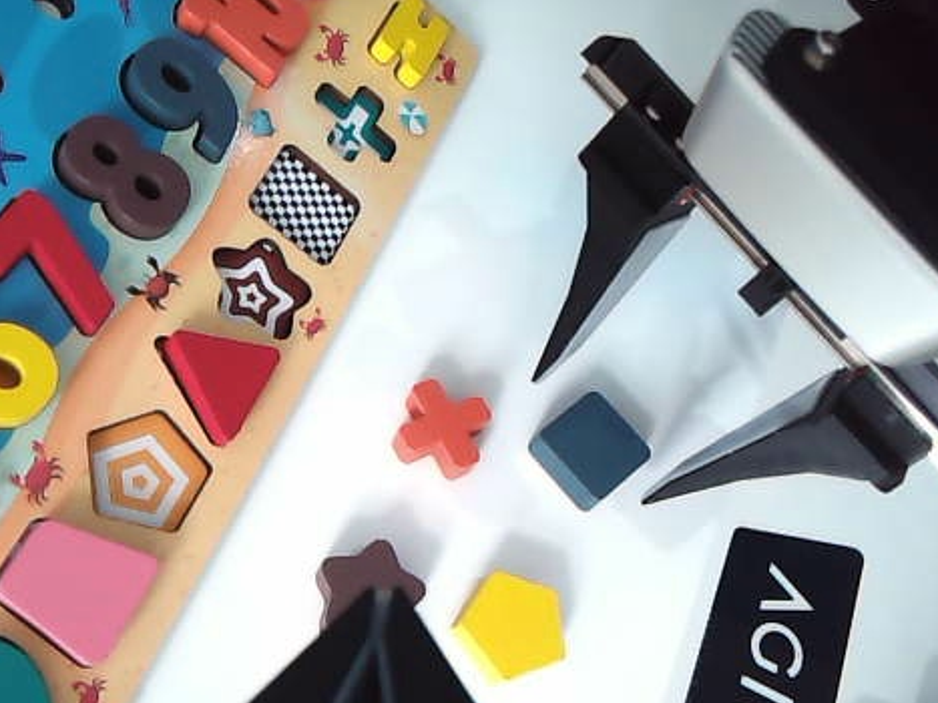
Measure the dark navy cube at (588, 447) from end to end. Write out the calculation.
Actual size ≈ 3.2 cm
Edge pixels: (561, 415), (618, 482)
Apparent size = √((618 − 561)² + (482 − 415)²) = 88 px
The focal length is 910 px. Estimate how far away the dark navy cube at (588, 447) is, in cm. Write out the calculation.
Depth = focal length × actual size / apparent size = 910 × 3.2 / 88 = 33.1 cm
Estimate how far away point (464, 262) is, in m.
0.361
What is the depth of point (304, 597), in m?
0.292
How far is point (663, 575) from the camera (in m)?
0.336
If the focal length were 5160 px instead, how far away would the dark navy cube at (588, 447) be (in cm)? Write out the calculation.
Depth = focal length × actual size / apparent size = 5160 × 3.2 / 88 = 187.6 cm
